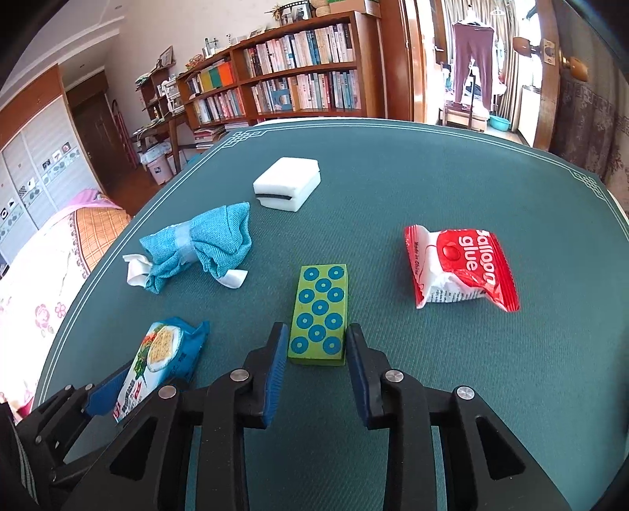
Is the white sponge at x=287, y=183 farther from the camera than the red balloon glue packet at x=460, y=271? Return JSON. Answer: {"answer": true}
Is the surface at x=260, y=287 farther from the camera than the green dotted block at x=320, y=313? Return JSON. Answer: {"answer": true}
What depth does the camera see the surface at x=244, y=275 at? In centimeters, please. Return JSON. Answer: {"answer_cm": 16.3}
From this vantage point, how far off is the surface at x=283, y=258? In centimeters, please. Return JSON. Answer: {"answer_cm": 18.1}
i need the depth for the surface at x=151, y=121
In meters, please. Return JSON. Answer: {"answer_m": 1.888}
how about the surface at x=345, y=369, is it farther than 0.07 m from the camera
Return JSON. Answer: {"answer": true}
